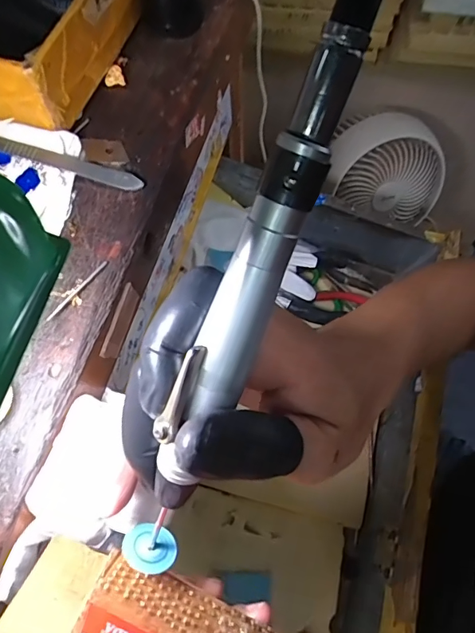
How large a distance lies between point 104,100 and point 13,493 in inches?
9.33

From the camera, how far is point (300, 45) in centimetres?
59.5

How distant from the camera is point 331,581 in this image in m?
0.430

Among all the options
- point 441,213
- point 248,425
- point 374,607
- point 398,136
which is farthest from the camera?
point 441,213

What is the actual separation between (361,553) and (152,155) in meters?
0.403

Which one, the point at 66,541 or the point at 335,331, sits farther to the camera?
the point at 335,331

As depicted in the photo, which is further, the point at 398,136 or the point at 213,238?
the point at 398,136

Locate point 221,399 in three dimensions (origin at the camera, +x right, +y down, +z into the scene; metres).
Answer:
(-0.005, 0.027, 0.148)

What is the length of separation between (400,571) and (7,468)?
1.053 feet

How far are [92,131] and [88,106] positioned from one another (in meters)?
0.017

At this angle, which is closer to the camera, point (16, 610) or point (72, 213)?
point (16, 610)

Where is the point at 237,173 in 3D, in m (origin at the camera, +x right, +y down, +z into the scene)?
(0.000, -0.152, 0.482)

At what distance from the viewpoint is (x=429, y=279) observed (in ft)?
1.083

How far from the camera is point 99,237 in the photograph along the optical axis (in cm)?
26.0

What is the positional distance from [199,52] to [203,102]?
0.100ft

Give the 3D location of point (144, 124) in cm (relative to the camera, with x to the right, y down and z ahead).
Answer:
(-5.9, -12.1, 28.7)

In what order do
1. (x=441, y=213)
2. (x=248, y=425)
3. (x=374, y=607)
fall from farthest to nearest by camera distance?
(x=441, y=213)
(x=374, y=607)
(x=248, y=425)

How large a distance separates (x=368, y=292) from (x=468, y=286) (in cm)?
19.9

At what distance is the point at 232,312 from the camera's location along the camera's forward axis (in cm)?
13.9

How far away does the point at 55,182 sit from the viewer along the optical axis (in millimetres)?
269

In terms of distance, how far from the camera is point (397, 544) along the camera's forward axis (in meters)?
0.380

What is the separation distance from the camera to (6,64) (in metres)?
0.239

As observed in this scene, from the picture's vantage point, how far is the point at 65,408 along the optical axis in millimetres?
226
